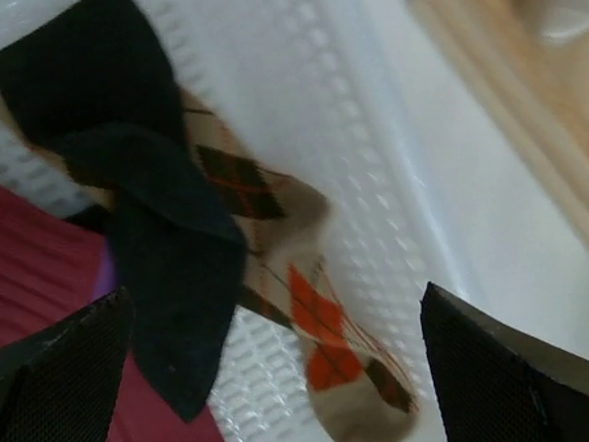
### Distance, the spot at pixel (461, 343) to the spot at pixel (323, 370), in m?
0.197

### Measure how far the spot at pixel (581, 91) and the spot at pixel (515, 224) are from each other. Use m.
0.098

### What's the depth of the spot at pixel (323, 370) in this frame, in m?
0.301

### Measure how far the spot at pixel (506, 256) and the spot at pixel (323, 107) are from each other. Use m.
0.188

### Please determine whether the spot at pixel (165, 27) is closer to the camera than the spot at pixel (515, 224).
Yes.

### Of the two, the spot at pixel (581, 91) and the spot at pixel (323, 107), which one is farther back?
spot at pixel (581, 91)

